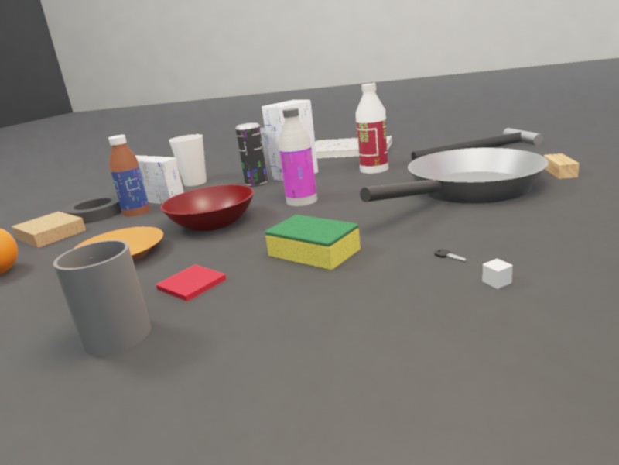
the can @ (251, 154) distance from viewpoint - 101.6 centimeters
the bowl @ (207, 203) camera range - 89.2 centimeters
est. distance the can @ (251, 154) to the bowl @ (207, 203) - 18.2 centimeters
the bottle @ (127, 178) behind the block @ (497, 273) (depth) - 39.9 centimeters
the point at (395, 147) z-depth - 125.4 centimeters
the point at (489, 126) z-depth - 137.2 centimeters
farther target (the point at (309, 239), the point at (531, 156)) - the point at (531, 156)
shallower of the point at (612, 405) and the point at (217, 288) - the point at (612, 405)
